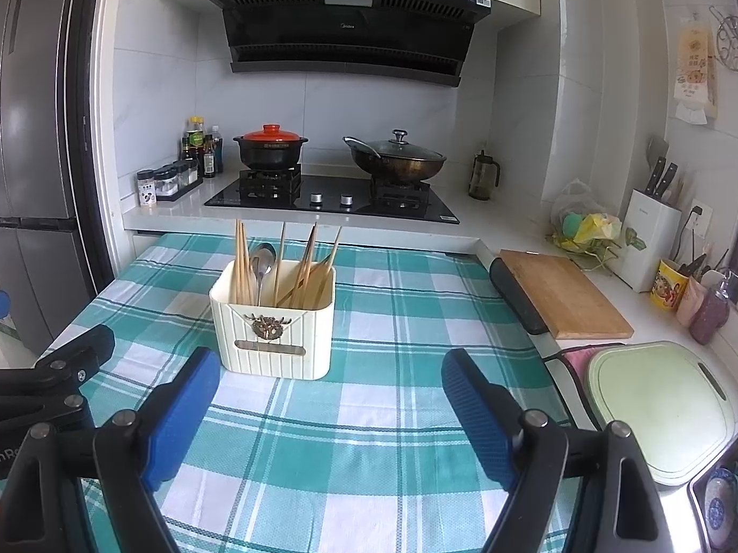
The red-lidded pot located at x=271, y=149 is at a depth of 0.98 metres.
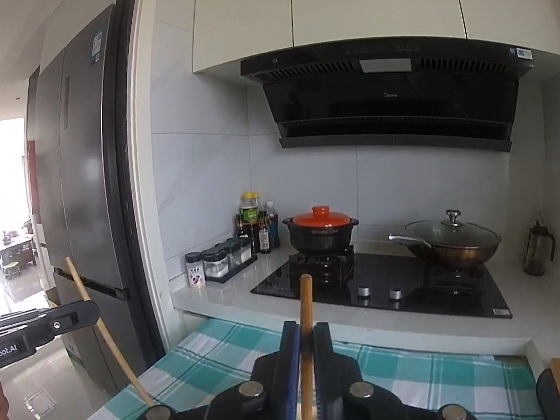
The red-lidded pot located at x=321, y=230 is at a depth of 0.91 metres.
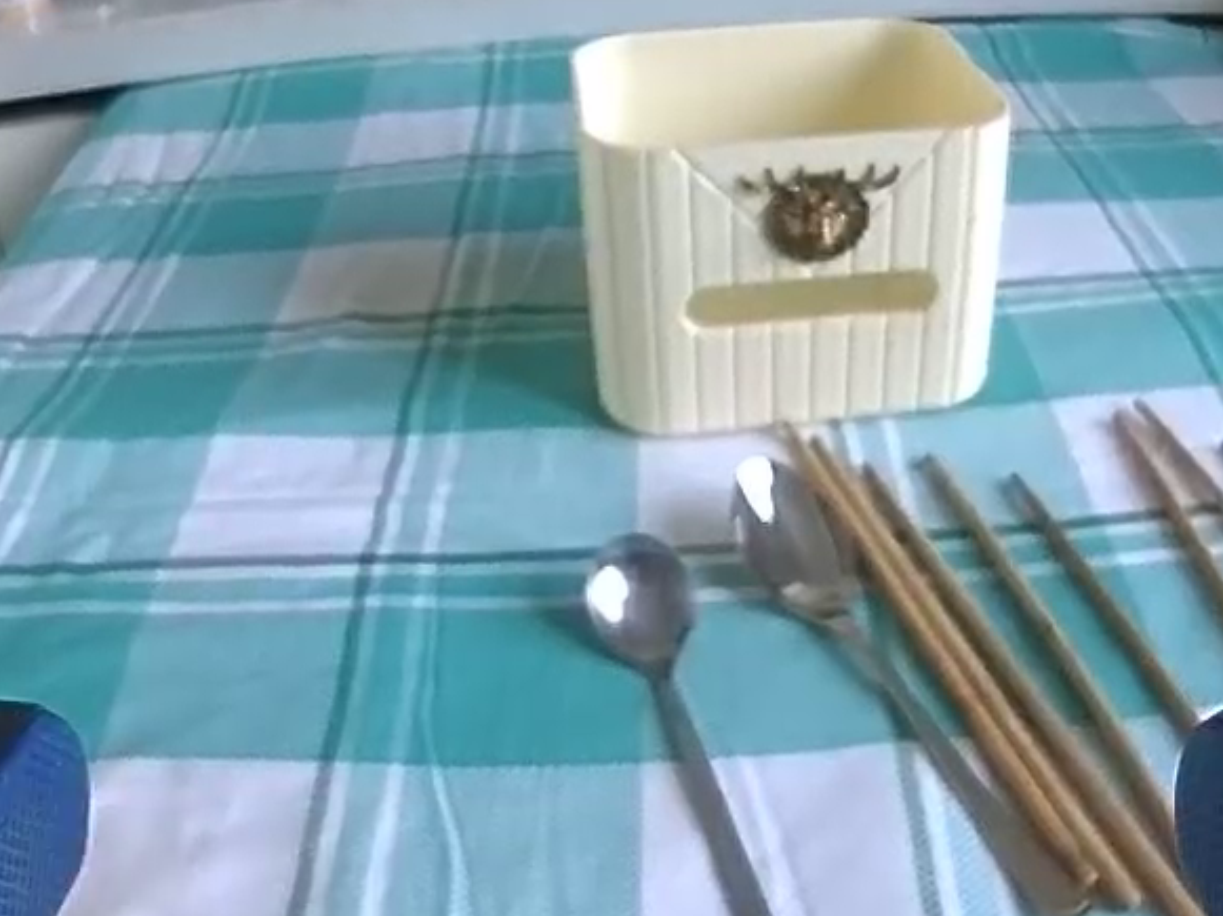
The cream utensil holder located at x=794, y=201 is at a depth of 0.46 metres.
